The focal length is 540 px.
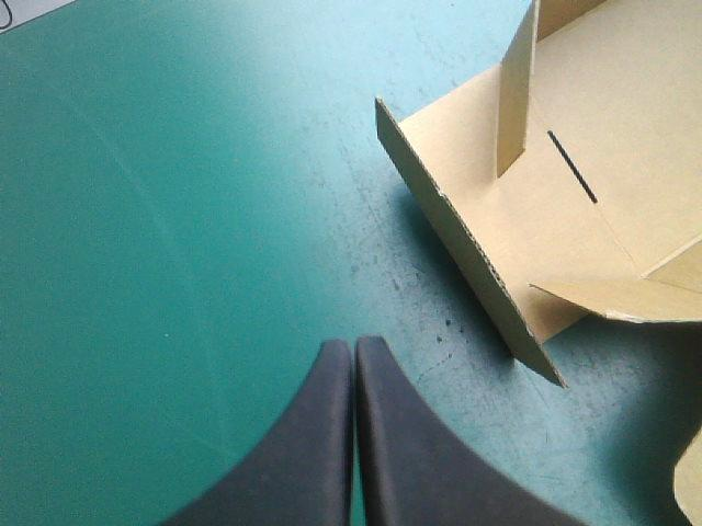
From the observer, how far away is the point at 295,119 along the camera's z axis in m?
0.452

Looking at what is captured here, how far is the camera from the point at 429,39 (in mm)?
458

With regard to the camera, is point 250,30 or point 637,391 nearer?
point 637,391

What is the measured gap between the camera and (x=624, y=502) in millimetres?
331

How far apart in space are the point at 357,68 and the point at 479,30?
106 millimetres

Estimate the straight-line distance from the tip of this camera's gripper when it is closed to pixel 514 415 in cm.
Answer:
27.3

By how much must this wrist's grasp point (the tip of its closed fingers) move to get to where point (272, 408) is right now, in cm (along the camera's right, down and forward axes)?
(-5.3, 8.9, 26.0)

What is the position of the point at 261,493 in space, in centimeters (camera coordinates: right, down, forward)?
(-1.0, 3.0, 6.4)

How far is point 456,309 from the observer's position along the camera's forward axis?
38.3 cm

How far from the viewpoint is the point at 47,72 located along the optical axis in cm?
50.9

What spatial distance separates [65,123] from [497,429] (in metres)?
0.436

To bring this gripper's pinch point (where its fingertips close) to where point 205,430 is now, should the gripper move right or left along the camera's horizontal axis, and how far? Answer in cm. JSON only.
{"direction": "left", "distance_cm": 10.0}

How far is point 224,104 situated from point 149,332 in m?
0.200

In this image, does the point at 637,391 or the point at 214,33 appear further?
the point at 214,33

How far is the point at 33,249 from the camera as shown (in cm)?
45.0

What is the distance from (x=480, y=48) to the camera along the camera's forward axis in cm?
44.7

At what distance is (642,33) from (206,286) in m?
0.368

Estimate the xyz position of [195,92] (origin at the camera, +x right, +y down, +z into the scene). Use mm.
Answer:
(-132, -126, 477)

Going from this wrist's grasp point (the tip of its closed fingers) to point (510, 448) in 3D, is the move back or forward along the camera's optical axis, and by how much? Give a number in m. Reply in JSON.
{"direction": "forward", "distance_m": 0.230}

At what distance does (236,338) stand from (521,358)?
0.656 feet

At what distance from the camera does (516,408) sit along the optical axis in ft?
1.171

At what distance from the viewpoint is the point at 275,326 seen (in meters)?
0.398

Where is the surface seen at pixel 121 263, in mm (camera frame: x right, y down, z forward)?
(-179, 22, 434)

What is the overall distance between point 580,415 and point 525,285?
8.8 cm
